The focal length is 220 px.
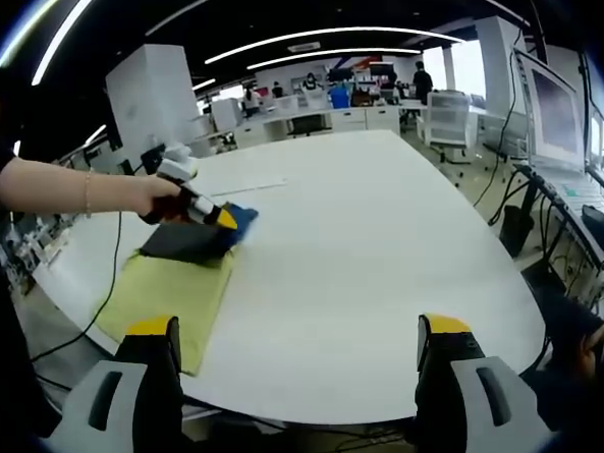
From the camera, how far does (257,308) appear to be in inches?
11.62

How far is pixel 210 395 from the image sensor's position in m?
0.186

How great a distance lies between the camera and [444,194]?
1.432 feet

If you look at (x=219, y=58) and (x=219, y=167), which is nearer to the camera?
(x=219, y=167)

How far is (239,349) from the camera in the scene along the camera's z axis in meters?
0.242

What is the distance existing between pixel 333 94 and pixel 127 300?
8.591 ft

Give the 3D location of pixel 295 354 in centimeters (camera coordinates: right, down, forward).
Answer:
(-0.7, 15.5, 22.8)

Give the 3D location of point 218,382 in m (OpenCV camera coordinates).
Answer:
(-0.103, 0.195, 0.203)

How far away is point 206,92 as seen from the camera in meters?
5.386

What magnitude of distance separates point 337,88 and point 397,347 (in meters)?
2.613

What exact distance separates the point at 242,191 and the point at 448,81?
22.138 ft

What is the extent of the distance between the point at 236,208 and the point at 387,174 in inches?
16.87

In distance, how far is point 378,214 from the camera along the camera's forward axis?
1.401 ft

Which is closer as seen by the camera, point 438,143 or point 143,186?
point 143,186

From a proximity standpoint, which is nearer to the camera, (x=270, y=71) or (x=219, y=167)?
(x=219, y=167)

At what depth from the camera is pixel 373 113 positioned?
6.819ft

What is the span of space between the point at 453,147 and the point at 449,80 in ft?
16.065

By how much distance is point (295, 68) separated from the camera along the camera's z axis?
17.916 ft

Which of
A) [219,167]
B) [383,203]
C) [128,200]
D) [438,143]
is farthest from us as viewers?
[438,143]

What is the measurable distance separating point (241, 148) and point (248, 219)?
230.1 cm

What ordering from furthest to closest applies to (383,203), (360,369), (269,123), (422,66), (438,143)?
(422,66) > (269,123) > (438,143) > (383,203) > (360,369)

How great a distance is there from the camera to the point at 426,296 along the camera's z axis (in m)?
0.251

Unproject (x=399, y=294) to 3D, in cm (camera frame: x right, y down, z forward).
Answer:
(13.5, 9.5, 26.7)
